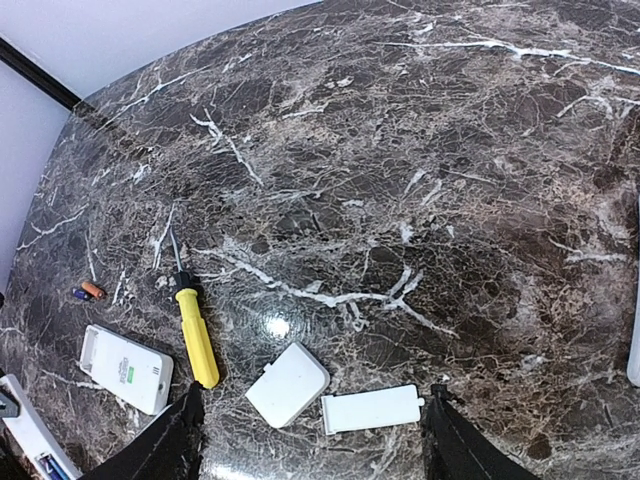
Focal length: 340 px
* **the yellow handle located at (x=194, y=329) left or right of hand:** left
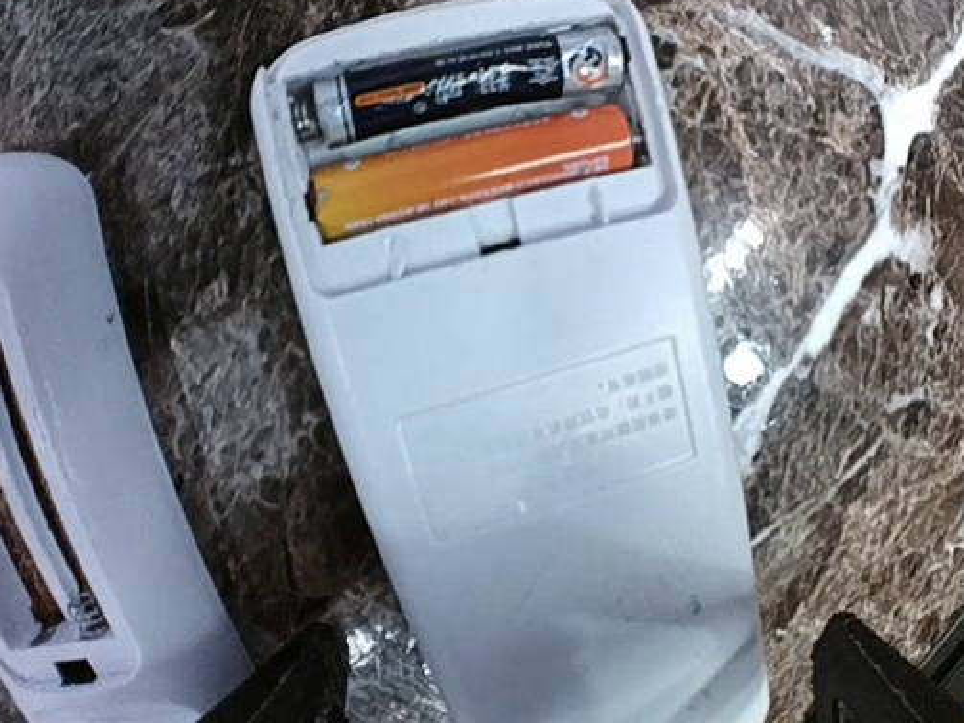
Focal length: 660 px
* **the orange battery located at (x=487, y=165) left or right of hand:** left
